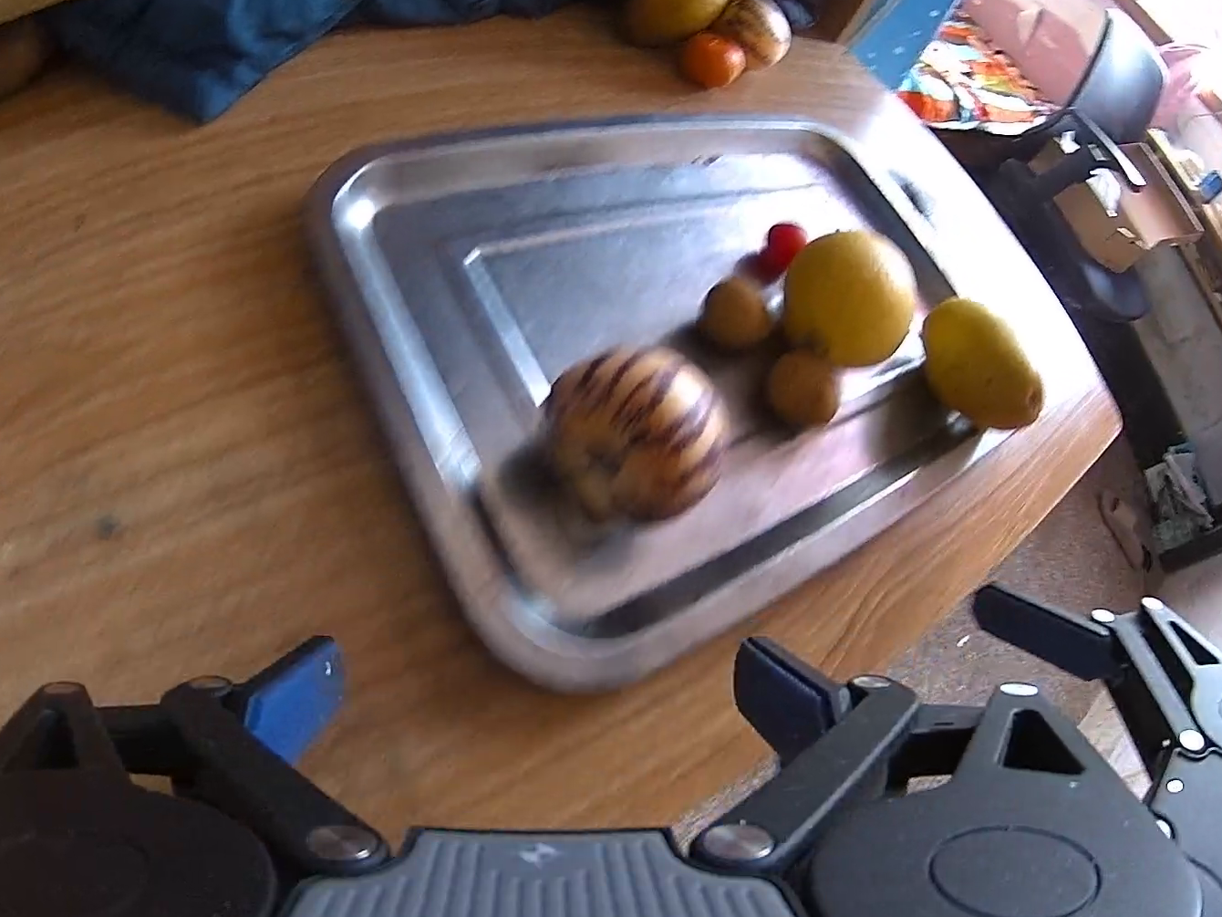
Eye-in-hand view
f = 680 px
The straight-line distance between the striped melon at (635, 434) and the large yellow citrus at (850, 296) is 115 mm.
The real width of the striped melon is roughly 50 mm.
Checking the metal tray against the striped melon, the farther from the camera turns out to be the metal tray.
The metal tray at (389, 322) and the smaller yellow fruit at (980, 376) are 233 mm apart.
